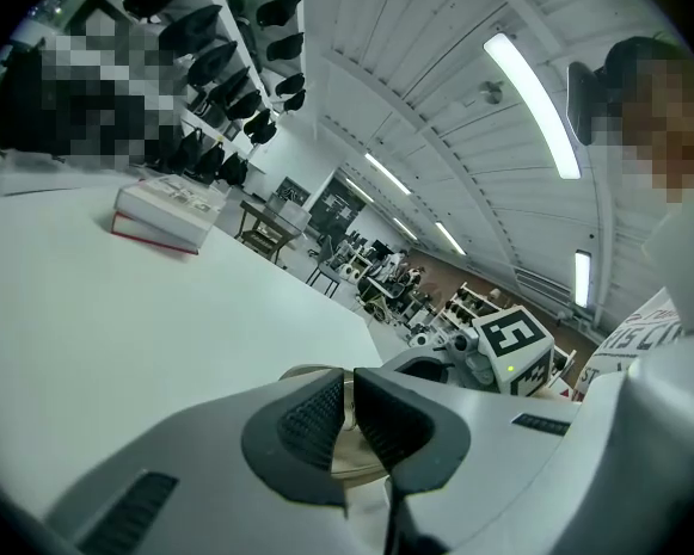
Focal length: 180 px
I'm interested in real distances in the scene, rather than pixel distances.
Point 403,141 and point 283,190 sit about 3.08 metres from each other.
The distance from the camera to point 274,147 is 3.85 metres.
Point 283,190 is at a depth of 4.27 metres.
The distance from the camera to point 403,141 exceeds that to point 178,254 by 2.37 metres.
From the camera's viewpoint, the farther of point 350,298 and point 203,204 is point 350,298.
